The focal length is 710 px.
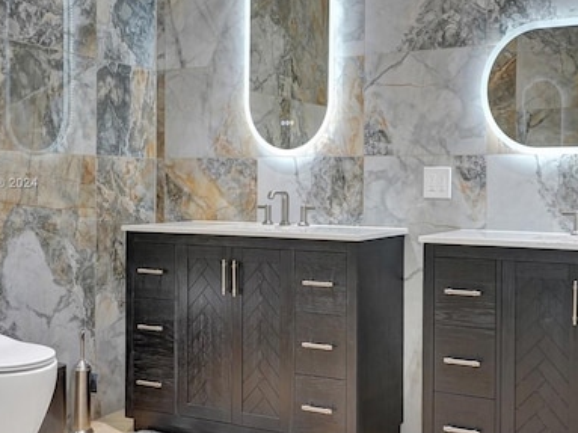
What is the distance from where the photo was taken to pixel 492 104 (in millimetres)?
3072

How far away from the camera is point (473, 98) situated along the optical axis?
3.11m

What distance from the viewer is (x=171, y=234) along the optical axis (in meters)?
3.28

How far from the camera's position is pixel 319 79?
3.45 m

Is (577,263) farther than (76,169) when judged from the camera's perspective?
No

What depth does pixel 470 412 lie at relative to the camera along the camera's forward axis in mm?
2646

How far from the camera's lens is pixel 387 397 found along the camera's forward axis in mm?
3134

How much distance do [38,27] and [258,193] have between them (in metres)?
1.29

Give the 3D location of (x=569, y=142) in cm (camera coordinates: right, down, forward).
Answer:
(116, -31, 289)

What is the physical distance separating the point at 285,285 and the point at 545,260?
1.06 meters

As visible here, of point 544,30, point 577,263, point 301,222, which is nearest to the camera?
point 577,263

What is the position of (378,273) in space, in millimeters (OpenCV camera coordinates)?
(378, 242, 3022)

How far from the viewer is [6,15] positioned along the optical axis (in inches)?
123

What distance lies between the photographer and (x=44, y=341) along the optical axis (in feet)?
11.1

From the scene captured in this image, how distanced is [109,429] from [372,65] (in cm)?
212

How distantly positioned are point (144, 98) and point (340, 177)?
1.21 meters

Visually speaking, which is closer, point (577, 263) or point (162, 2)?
point (577, 263)

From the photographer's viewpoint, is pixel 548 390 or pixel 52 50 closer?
pixel 548 390

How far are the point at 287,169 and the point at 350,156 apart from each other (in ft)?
1.14

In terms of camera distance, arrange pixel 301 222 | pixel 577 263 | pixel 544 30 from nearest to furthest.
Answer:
pixel 577 263 < pixel 544 30 < pixel 301 222

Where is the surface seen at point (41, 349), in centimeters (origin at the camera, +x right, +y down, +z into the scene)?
(-95, 51, 282)

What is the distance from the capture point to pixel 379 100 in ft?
10.9

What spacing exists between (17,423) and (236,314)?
0.94 meters
